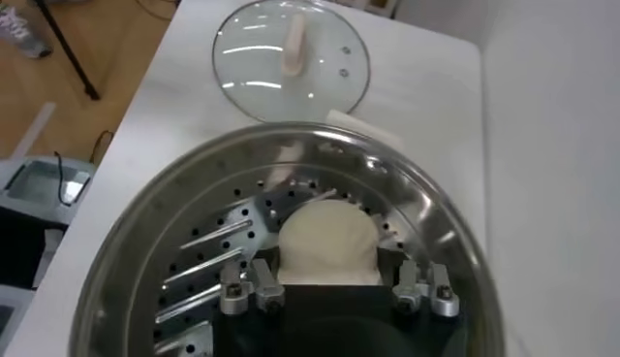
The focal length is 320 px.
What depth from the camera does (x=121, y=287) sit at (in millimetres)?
242

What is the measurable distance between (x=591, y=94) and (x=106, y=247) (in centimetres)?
55.2

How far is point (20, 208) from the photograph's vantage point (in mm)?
839

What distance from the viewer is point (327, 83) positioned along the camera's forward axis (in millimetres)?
556

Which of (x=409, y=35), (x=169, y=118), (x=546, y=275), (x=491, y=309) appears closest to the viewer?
(x=491, y=309)

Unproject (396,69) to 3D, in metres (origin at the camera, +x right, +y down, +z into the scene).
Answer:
(0.158, -0.210, 0.603)

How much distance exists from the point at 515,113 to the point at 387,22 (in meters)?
0.303

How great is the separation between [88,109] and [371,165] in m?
1.398

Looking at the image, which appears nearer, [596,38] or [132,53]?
[596,38]

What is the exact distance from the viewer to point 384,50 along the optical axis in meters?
0.614

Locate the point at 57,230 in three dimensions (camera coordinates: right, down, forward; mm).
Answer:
(-685, 135, 840)

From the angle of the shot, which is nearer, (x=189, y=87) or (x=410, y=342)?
(x=410, y=342)

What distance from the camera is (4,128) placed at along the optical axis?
3.907 feet

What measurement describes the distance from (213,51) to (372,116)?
30.1 centimetres

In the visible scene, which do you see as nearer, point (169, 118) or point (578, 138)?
point (578, 138)

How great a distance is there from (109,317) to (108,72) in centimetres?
144.9

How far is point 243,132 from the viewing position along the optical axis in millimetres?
264

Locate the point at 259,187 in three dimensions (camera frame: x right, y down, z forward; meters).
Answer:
(-0.056, 0.008, 0.325)

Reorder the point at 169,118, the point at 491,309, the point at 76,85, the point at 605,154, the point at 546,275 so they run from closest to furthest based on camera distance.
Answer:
the point at 491,309 < the point at 605,154 < the point at 546,275 < the point at 169,118 < the point at 76,85

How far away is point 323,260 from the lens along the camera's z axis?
0.712ft

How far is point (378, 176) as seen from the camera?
0.310 m

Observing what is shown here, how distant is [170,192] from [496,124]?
1.875ft

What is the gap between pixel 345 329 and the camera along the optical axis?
13.3 cm
